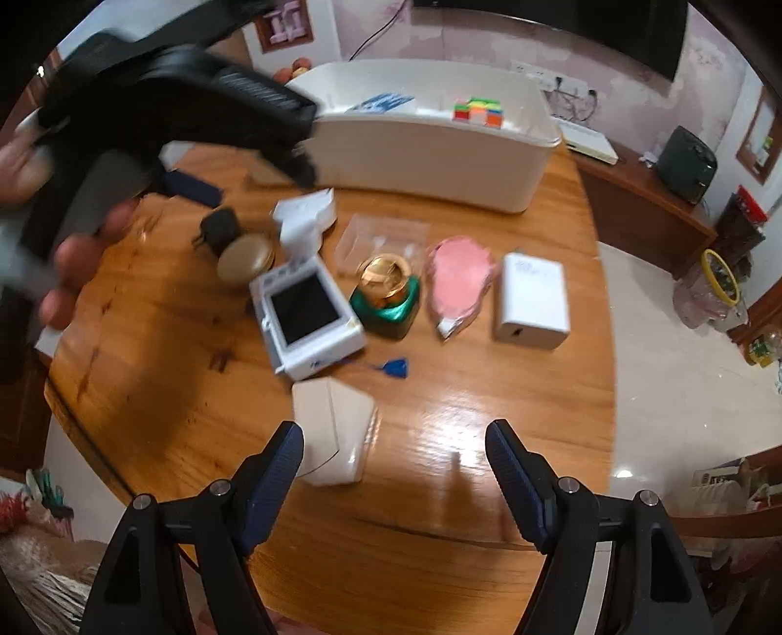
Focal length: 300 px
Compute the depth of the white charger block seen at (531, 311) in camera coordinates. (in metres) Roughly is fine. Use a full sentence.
The range from the camera to the white charger block seen at (531, 311) is 0.16 metres.
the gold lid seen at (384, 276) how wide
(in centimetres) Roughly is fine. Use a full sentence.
The width across the gold lid seen at (384, 276) works out to 3 centimetres.
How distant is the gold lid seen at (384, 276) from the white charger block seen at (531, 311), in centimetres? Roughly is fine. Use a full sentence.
The distance separating the white charger block seen at (531, 311) and the gold lid seen at (384, 276) is roughly 9 centimetres.
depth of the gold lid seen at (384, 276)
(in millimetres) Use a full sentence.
The depth of the gold lid seen at (384, 276) is 159 millimetres.
